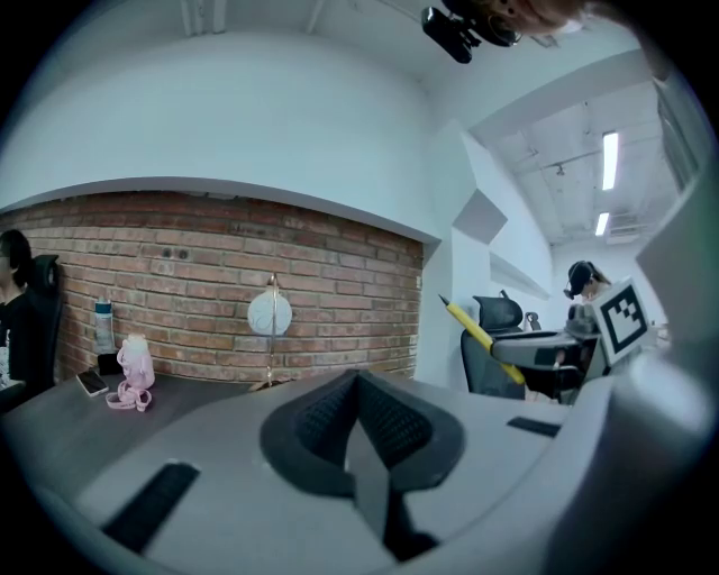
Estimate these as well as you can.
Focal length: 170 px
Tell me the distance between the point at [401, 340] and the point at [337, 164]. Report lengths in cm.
82cm
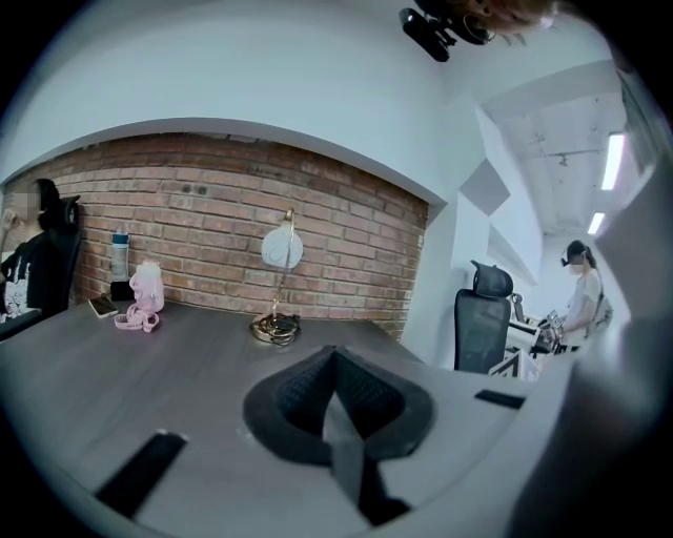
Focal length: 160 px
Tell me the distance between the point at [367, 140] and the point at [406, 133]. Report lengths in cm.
24cm
